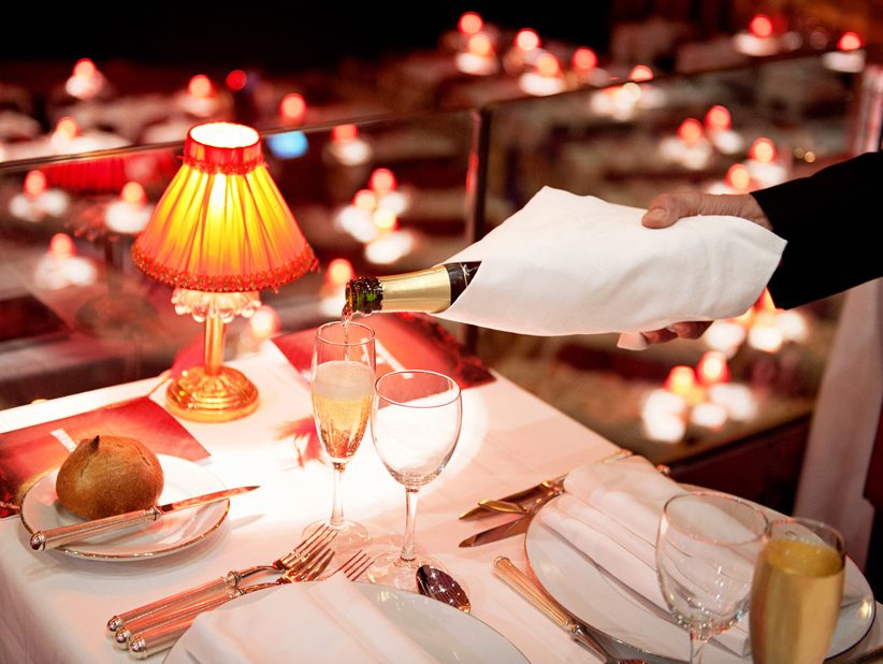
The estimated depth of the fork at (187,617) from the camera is 1.35 m.
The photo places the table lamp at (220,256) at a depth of 1.64 m.
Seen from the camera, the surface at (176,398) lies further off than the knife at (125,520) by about 0.26 m.
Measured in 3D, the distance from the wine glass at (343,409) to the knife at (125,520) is 0.20 m.
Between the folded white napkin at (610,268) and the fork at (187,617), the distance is 0.44 m.
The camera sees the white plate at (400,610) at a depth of 1.34 m.
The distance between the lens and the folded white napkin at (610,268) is 1.39 m.
